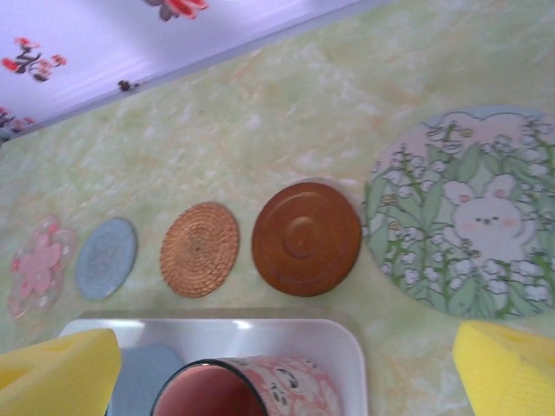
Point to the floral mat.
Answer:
(464, 211)

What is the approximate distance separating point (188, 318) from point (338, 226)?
187 millimetres

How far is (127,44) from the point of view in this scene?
504 mm

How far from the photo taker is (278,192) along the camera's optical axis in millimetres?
346

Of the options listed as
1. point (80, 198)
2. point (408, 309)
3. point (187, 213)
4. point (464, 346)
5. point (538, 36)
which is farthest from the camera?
point (80, 198)

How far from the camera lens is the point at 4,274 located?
544 mm

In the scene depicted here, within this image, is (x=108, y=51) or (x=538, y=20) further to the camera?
(x=108, y=51)

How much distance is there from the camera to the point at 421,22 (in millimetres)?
350

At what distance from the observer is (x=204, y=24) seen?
18.35 inches

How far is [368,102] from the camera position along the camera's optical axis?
1.140 ft

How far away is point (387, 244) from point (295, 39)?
29.2cm

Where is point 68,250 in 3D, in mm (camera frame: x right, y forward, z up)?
(-307, 487, -60)

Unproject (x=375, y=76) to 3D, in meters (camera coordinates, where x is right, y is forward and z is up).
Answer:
(0.100, 0.354, 0.139)

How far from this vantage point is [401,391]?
251mm

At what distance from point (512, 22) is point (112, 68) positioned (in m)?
0.553

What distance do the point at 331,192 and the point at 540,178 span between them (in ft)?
0.537

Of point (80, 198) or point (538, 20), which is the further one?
point (80, 198)

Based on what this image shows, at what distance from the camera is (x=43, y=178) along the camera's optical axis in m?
0.593

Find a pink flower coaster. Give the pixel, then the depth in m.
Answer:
[40,267], 0.503 m
